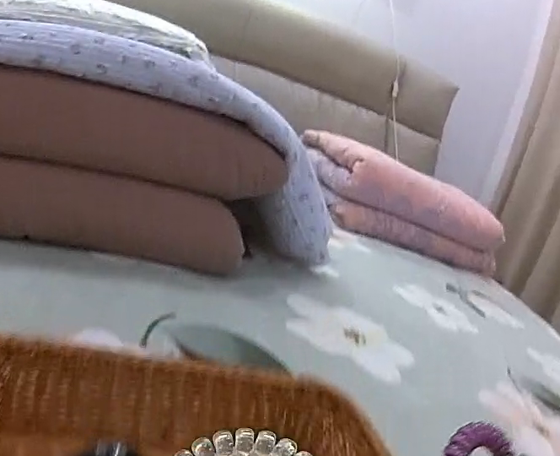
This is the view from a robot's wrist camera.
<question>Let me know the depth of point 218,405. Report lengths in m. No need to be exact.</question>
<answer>0.35 m.</answer>
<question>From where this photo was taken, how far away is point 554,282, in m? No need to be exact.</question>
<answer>1.94 m.</answer>
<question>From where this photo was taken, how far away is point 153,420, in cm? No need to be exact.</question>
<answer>33 cm.</answer>
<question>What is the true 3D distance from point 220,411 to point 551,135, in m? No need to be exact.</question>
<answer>2.23 m.</answer>
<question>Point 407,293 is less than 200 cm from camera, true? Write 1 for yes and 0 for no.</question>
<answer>1</answer>
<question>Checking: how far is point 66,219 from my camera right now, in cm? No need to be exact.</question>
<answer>61 cm.</answer>
